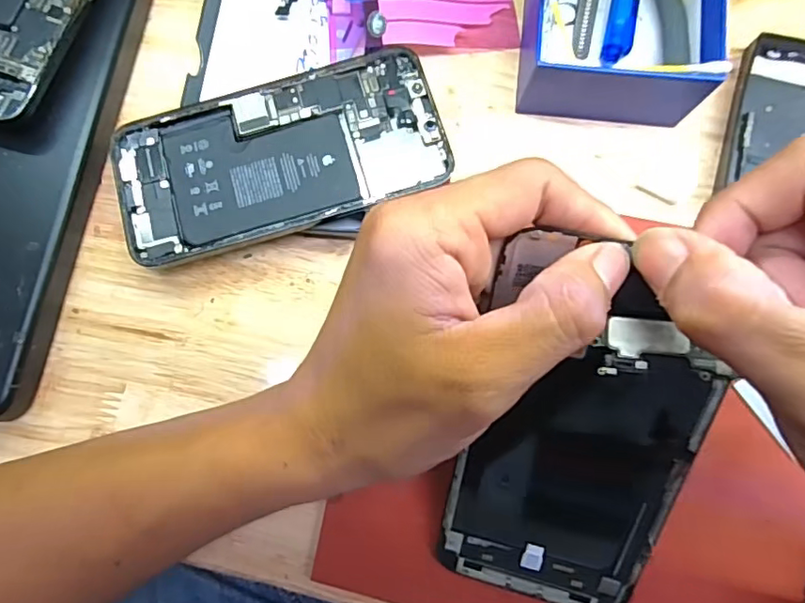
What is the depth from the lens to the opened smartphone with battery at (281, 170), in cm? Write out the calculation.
Opposite edges: (119, 205), (438, 113)
Actual size parallel to the image plane ≈ 16.3 cm
Size in the image = √((438 - 119)² + (205 - 113)²) = 332 px
Focal length ≈ 560 px
Distance from the camera = focal length × actual size / size in the image = 560 × 16.3 / 332 = 27.5 cm
